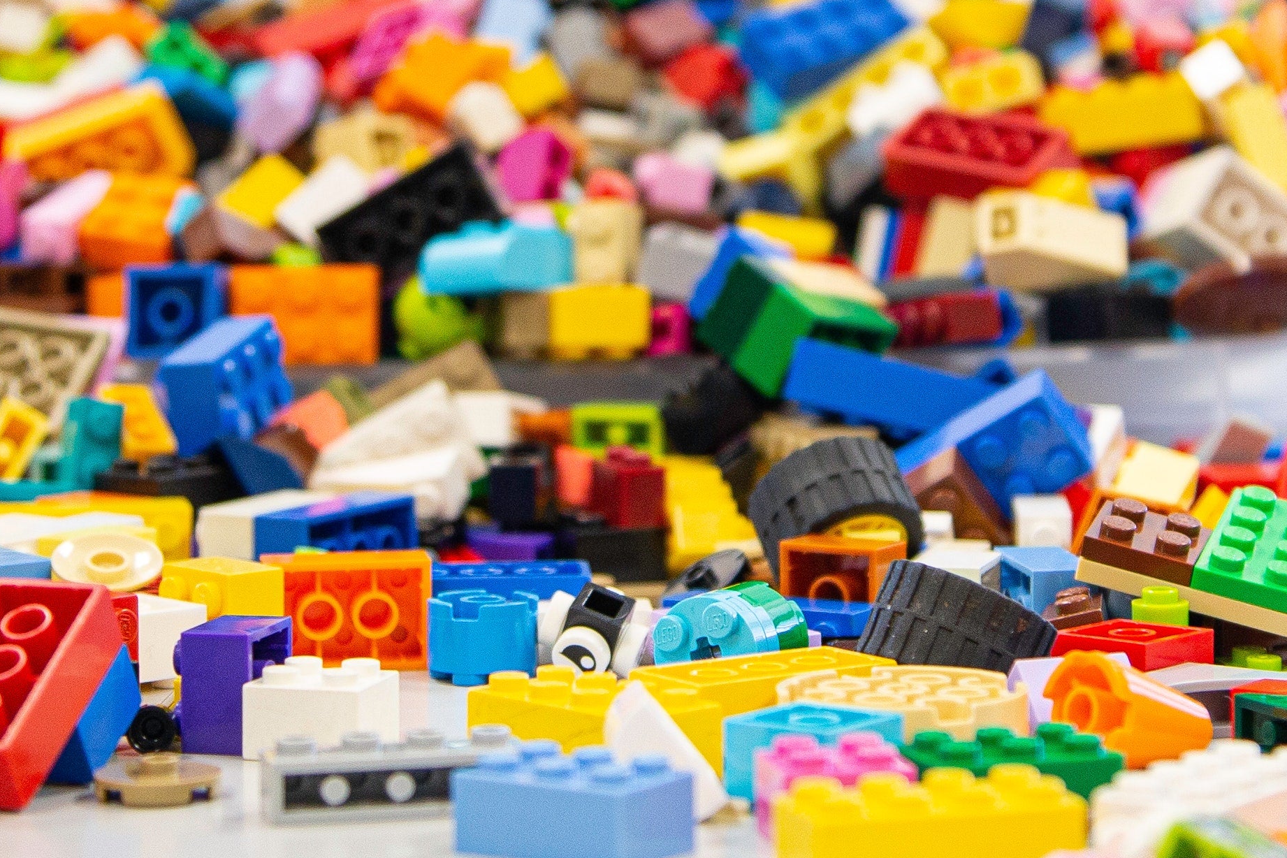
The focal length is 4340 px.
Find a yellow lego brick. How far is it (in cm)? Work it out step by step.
Position in the image: (923, 835)
Opposite edges: (775, 849), (1084, 817)
Size in the image = √((1084 - 775)² + (849 - 817)²) = 311 px
Physical size ≈ 2.6 cm
Depth = focal length · physical size / size in the image = 4340 · 2.6 / 311 = 36.3 cm
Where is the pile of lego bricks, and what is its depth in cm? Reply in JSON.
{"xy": [434, 127], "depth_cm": 60.4}
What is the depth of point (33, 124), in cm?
59.6
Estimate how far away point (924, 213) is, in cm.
58.7
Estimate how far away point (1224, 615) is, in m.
0.445
